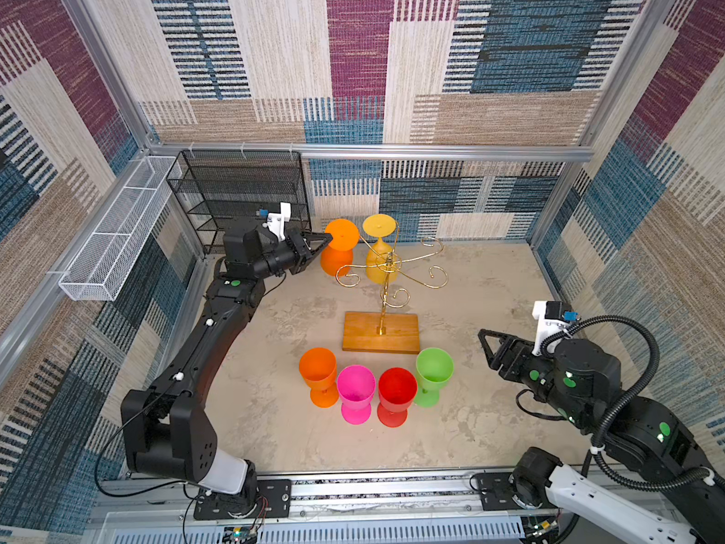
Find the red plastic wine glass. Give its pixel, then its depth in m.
(397, 386), 0.780 m
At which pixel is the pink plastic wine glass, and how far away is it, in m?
(356, 383), 0.817 m
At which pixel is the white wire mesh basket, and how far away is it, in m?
(98, 272), 0.713 m
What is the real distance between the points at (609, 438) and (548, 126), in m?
0.831
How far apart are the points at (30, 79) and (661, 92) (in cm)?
123.6
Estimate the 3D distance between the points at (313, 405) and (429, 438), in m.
0.294
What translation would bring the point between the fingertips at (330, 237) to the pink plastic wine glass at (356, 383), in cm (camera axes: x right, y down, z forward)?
5.8, 33.5, 6.8
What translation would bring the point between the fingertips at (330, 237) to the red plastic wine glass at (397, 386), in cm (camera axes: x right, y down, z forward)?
14.9, 33.0, 3.1
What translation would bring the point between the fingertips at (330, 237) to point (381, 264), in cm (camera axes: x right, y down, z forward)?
11.0, 5.9, 0.4
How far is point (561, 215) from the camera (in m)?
1.122
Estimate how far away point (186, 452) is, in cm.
42.9
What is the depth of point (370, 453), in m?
0.820
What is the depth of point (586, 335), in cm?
101.9
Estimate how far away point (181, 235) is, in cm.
115.3
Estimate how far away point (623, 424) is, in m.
0.432
